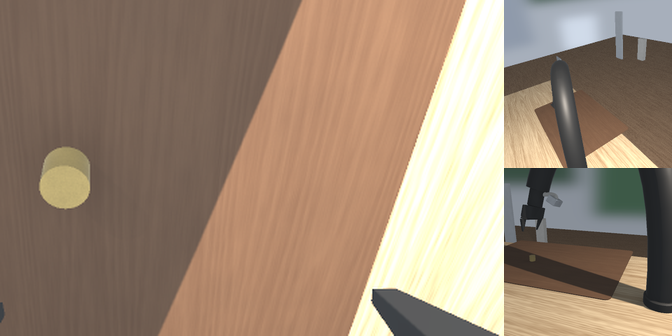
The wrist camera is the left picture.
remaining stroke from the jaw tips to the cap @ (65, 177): 10 cm.
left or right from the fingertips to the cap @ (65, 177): Left.
